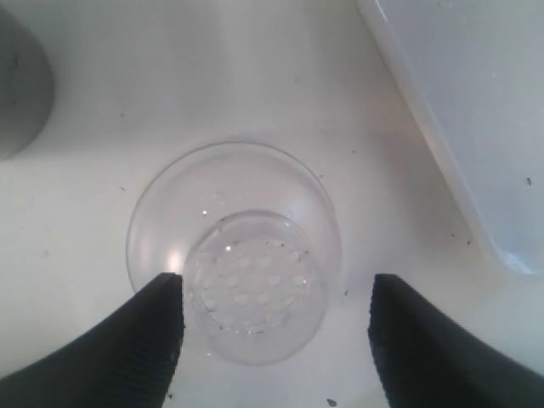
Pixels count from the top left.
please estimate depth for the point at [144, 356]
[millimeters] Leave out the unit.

88

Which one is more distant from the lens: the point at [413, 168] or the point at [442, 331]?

point at [413, 168]

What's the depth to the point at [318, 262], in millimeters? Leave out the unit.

208

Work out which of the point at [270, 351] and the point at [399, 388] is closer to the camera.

point at [399, 388]

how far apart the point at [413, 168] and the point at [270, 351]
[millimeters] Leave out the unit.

116

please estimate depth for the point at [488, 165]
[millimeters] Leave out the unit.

211

